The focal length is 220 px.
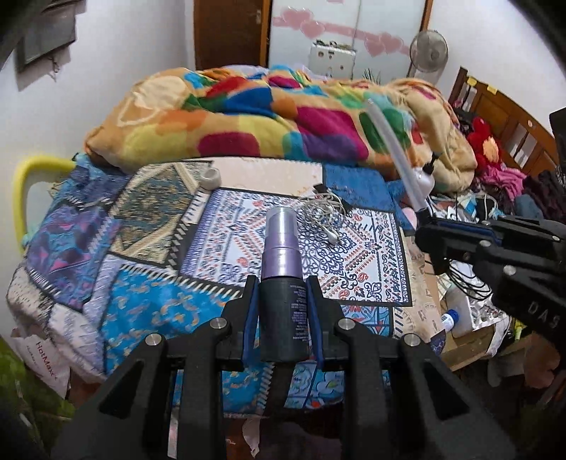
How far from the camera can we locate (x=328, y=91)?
20.68 inches

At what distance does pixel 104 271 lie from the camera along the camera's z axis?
0.250 metres

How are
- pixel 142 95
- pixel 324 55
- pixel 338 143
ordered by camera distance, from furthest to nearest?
pixel 324 55
pixel 142 95
pixel 338 143

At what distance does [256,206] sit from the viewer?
0.346 meters

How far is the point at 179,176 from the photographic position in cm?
38.8

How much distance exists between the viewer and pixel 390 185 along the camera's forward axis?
465 mm

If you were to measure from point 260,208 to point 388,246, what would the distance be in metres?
0.213

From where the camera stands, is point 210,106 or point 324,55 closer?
point 210,106

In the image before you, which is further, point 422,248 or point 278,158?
point 278,158

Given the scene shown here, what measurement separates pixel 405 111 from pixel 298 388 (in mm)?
727

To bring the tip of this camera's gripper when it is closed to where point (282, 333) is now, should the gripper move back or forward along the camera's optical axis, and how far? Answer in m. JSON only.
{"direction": "back", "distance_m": 0.038}

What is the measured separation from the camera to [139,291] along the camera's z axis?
242mm

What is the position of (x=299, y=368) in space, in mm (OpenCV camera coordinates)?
(22, 185, 244)

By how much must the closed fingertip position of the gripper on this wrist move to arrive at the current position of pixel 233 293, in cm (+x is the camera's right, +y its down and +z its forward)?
(-6.2, 4.6, 12.8)

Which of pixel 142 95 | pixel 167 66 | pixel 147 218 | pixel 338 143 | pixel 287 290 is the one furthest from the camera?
pixel 167 66

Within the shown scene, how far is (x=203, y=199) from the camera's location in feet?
1.141

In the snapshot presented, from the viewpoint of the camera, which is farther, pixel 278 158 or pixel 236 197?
pixel 278 158

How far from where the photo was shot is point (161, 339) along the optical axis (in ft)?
0.206

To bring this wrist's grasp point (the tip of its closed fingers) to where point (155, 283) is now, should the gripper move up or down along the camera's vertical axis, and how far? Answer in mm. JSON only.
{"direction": "down", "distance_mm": 40}

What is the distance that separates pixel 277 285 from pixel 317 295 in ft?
0.067

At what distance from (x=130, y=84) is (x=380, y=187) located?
187.8 cm

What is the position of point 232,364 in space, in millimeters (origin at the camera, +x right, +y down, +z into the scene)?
(-18, 49, 65)

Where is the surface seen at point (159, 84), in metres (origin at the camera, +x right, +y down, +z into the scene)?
(-0.403, -0.469, 0.501)

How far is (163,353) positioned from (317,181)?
373 mm

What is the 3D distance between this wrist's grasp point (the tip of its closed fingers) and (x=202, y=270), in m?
0.181

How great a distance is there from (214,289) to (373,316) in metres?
0.208

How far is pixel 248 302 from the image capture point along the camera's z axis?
9.3 cm
